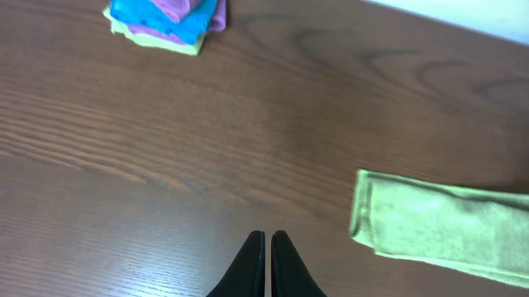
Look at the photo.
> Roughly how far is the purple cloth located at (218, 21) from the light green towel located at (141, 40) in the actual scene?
4.3 in.
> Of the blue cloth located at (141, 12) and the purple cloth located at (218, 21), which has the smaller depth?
The blue cloth.
